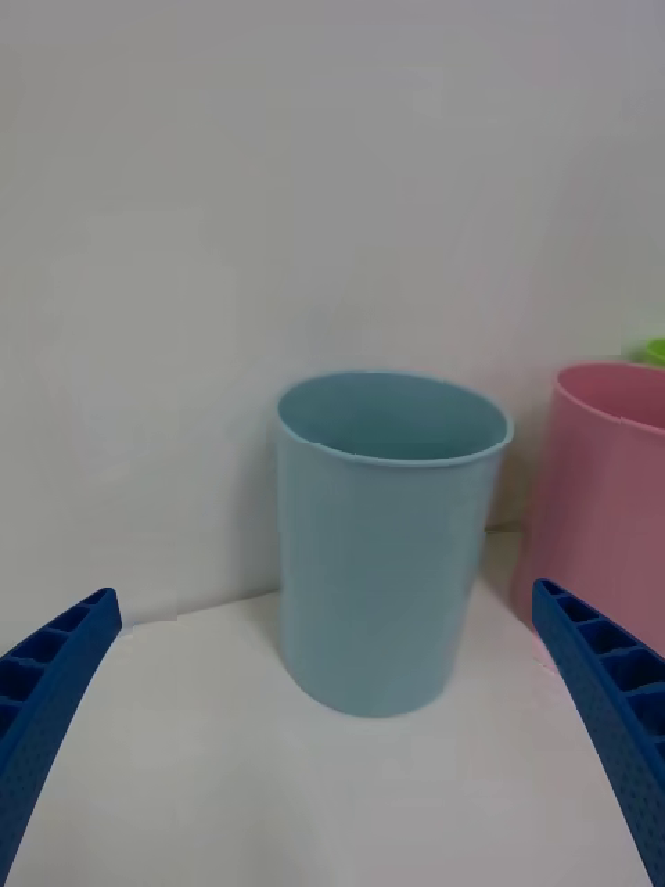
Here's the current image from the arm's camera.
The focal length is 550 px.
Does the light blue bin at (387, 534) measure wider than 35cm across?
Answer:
no
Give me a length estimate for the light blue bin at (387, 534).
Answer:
around 26.9cm
